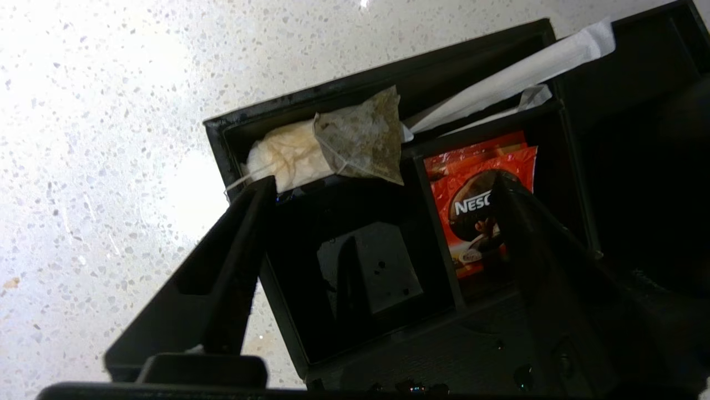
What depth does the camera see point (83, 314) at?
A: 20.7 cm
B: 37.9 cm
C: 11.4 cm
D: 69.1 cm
A
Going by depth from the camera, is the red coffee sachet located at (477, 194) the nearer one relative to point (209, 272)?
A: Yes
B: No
B
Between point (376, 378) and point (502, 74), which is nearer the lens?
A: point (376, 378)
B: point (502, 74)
B
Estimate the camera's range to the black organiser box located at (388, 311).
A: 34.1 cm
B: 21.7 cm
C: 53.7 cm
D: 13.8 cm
B
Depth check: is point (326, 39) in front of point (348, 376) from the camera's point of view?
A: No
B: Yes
A
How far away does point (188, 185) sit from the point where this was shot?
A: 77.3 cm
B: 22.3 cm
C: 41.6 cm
B
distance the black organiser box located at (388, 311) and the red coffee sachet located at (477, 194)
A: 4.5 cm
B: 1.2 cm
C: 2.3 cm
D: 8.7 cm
D
